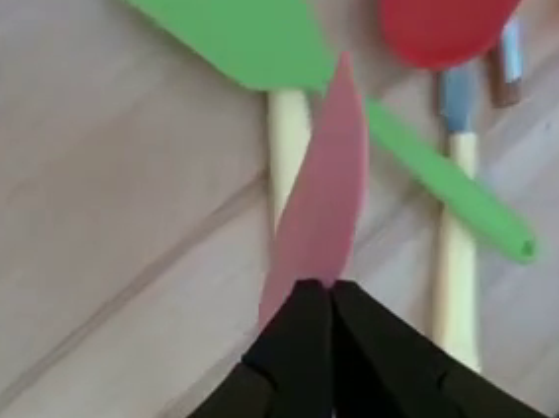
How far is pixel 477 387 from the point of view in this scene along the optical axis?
0.227ft

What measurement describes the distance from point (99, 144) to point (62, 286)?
43mm

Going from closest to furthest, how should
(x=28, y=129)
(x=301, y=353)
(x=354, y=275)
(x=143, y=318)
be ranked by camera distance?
1. (x=301, y=353)
2. (x=28, y=129)
3. (x=143, y=318)
4. (x=354, y=275)

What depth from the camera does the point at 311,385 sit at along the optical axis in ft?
0.230

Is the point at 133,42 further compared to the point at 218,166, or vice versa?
the point at 218,166

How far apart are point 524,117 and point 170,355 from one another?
0.182 m

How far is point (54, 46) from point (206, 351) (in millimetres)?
109

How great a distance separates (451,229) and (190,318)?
116 mm

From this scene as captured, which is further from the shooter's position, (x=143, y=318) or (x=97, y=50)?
(x=143, y=318)

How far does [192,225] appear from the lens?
20.4cm

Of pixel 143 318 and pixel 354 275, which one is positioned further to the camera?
pixel 354 275

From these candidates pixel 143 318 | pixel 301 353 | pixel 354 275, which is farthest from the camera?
pixel 354 275

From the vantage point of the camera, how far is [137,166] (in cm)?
19.1

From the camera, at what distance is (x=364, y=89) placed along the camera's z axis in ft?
0.761

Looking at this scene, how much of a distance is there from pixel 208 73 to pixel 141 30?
0.025m

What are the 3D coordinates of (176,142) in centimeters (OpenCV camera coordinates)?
(-3.2, -2.0, 19.6)

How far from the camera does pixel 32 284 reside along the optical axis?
0.182 metres

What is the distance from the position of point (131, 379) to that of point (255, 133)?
0.089 metres

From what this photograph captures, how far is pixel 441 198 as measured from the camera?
0.817 ft

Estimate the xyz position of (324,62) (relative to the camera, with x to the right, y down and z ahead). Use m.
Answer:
(0.015, -0.048, 0.209)

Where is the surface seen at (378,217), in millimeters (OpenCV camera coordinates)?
(37, 3, 245)

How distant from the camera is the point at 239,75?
0.192 meters

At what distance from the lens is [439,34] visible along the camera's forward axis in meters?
0.227
